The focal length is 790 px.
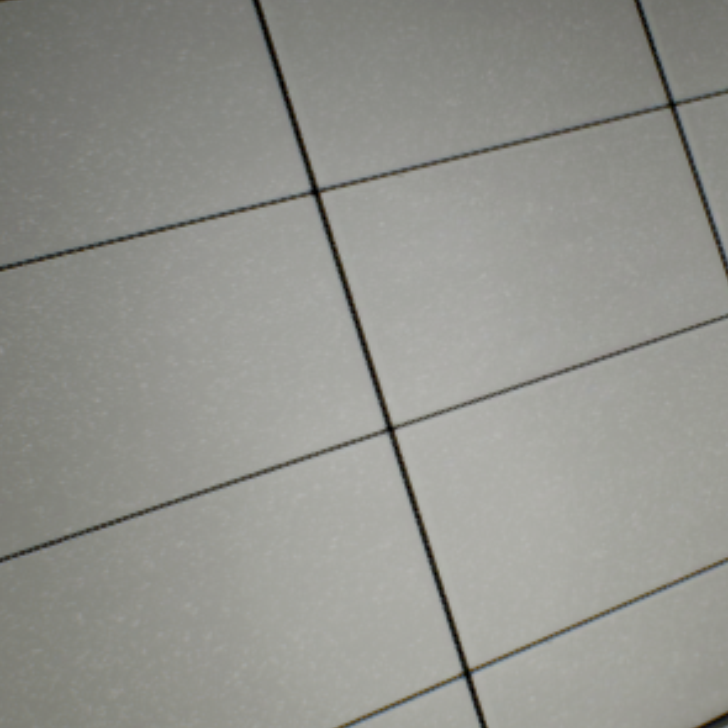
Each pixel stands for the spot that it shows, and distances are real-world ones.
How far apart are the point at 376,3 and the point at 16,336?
3.08 feet

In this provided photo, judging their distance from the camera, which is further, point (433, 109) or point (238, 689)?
point (433, 109)

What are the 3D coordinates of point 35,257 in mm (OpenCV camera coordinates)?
(-569, -196, 1523)

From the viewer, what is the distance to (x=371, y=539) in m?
1.54

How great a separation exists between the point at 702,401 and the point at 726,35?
848 millimetres

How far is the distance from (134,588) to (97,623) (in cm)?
8

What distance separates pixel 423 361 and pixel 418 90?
0.56 m

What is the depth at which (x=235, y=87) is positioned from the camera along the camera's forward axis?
157 cm

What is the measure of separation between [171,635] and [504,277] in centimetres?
90

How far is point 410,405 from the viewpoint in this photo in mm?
1560

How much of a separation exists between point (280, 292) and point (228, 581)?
1.76 feet

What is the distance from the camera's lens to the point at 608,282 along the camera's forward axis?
1609mm

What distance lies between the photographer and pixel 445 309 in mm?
1578

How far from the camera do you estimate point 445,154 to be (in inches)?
62.9

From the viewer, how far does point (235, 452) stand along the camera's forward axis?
1529mm

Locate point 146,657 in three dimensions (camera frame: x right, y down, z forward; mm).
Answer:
(-361, 507, 1497)

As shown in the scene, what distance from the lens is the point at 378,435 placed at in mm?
1552

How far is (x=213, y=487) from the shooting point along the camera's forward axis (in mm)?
1523

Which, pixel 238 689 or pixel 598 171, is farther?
pixel 598 171

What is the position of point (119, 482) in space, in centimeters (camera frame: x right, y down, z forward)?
(-42, 20, 151)

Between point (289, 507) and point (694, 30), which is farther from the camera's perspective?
point (694, 30)
